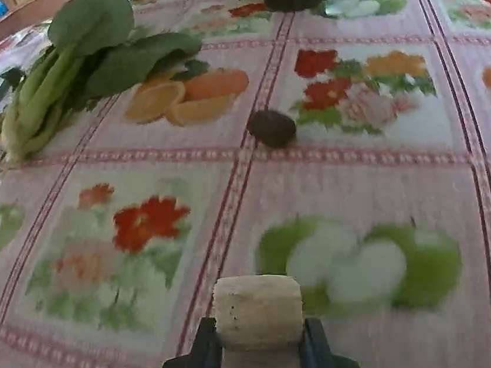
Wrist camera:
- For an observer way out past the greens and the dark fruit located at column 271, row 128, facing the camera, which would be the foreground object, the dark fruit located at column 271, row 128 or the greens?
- the greens
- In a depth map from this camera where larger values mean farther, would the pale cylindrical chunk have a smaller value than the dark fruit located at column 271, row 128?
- yes
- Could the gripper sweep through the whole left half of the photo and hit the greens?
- yes
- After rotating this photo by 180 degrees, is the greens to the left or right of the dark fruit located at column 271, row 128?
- right
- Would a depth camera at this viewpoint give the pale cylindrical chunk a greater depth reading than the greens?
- no
